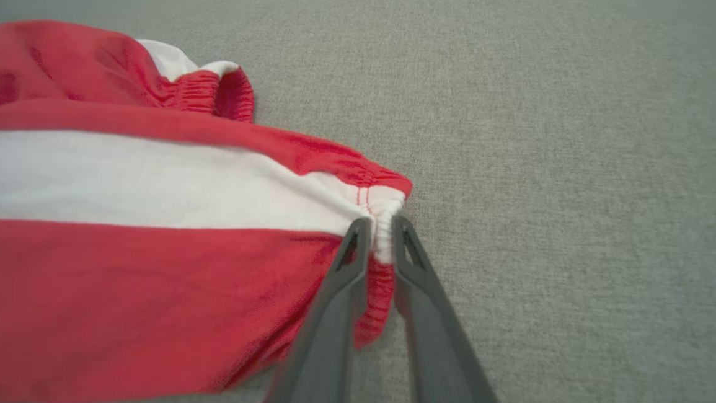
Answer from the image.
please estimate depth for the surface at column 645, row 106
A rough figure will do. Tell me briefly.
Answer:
Around 6 inches.
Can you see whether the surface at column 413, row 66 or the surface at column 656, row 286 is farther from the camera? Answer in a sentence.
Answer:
That's the surface at column 413, row 66.
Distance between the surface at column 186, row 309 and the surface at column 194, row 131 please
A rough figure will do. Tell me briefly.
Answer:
2 inches or so.
